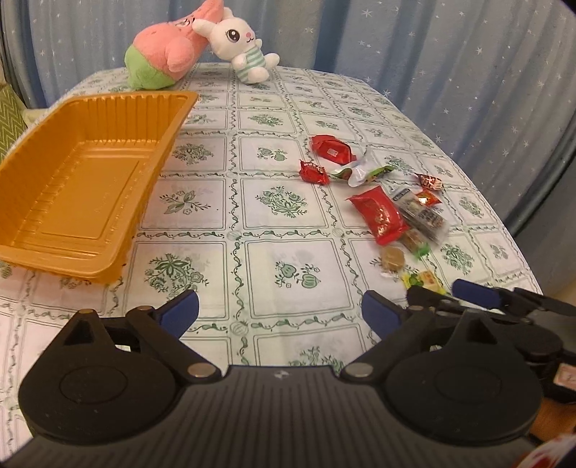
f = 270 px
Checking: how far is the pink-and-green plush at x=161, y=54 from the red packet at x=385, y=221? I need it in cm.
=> approx. 44 centimeters
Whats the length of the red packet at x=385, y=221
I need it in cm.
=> approx. 6 centimeters
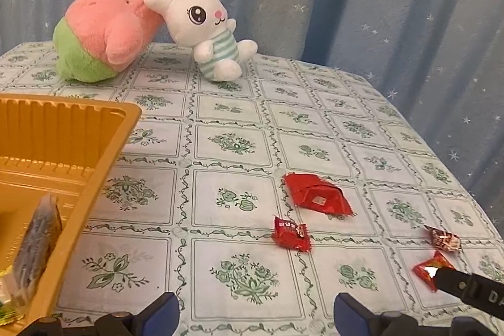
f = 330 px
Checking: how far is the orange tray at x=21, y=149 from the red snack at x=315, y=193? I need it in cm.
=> approx. 31 centimeters
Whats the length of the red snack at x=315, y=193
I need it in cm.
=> approx. 6 centimeters
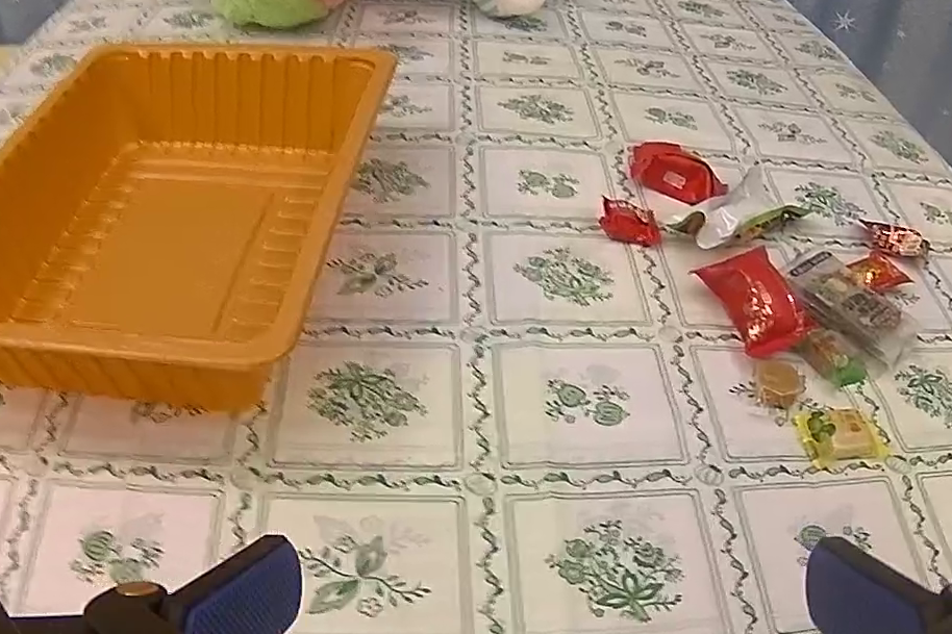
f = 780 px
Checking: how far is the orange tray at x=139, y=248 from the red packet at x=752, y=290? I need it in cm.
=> approx. 33 centimeters
